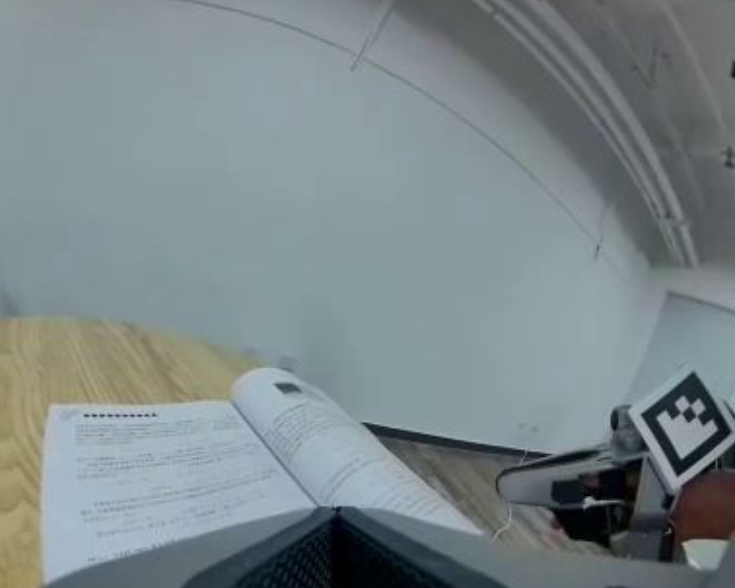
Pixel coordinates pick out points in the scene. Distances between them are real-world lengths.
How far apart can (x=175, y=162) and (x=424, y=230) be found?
55.31 inches

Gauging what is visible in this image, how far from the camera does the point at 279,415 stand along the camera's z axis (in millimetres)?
243

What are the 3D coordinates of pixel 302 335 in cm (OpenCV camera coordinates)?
(-36.9, 23.0, 163.5)

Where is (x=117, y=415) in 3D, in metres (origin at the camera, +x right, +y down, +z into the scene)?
(-0.202, 0.088, 0.173)

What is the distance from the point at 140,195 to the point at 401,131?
56.24 inches

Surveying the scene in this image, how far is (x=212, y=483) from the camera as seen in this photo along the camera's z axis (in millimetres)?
156

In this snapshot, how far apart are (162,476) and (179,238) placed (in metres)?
1.501

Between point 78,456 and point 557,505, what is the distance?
0.365 metres

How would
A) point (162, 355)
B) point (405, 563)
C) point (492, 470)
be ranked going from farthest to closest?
1. point (492, 470)
2. point (162, 355)
3. point (405, 563)

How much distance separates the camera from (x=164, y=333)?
42.4 cm

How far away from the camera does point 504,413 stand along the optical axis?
92.49 inches

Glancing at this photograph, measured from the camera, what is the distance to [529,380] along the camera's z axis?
2.406m

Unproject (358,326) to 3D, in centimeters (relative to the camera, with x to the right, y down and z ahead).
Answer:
(-5.0, 18.8, 175.4)

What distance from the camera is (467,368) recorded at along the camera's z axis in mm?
2113

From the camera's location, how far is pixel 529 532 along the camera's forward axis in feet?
4.387

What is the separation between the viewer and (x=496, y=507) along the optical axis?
149.7 centimetres

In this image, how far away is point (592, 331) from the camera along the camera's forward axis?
105.71 inches

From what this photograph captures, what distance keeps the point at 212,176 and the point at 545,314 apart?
2557 millimetres

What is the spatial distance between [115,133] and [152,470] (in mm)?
1774

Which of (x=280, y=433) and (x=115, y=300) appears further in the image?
(x=115, y=300)

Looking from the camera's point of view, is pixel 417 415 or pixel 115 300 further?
pixel 417 415

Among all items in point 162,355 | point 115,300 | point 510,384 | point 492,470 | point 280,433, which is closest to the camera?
point 280,433

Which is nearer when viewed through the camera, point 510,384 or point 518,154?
point 518,154
